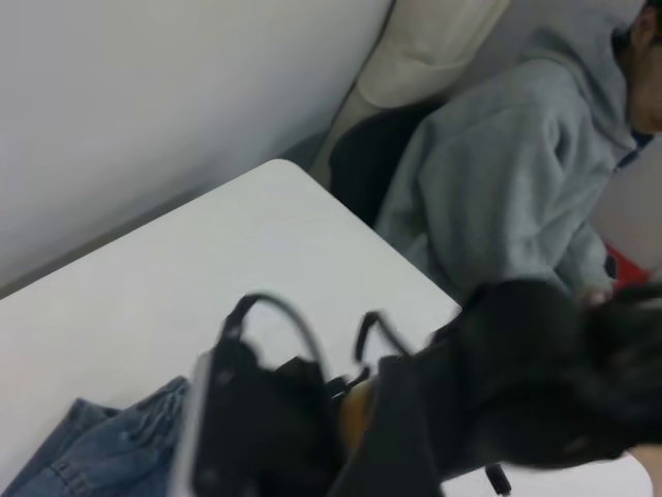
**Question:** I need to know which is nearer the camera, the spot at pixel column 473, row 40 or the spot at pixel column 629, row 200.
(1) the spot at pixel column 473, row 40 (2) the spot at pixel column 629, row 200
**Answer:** (1) the spot at pixel column 473, row 40

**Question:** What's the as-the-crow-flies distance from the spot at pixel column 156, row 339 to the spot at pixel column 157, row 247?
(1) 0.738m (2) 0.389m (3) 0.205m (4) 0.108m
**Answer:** (4) 0.108m

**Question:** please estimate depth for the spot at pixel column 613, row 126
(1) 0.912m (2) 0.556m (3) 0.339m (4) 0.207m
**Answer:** (1) 0.912m

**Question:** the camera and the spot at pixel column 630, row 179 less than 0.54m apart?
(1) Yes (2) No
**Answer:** (2) No

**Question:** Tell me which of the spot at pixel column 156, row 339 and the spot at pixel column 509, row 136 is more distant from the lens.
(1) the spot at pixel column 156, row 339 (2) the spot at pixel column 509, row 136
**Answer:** (2) the spot at pixel column 509, row 136

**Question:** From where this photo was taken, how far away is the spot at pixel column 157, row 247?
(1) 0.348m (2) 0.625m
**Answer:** (2) 0.625m

